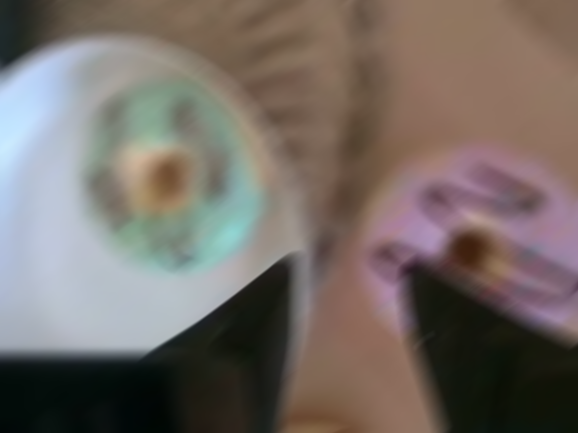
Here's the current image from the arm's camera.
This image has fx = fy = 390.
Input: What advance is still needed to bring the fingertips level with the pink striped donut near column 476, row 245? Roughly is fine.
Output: 2 in.
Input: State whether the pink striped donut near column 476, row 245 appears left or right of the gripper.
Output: Right.
